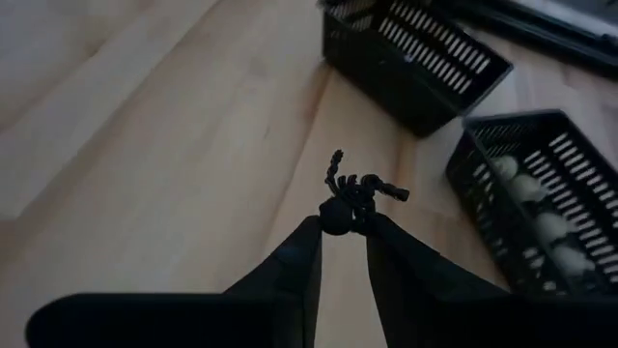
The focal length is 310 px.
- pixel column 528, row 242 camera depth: 205 millimeters
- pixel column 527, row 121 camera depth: 256 millimeters
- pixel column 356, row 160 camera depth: 255 millimeters
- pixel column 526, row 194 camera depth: 260 millimeters
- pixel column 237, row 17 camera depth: 313 millimeters
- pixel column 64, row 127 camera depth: 212 millimeters
